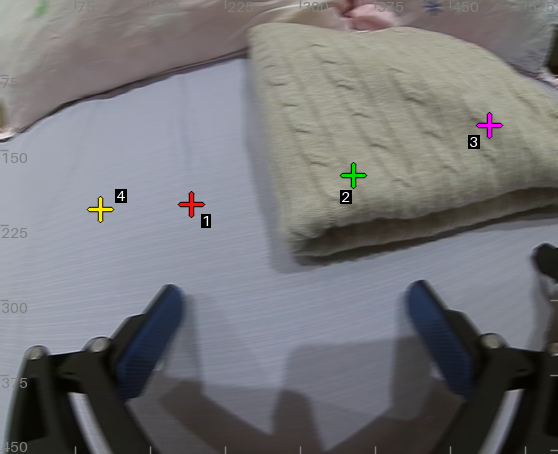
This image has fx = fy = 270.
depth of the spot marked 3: 0.091 m
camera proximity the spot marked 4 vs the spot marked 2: The spot marked 2
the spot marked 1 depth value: 0.129 m
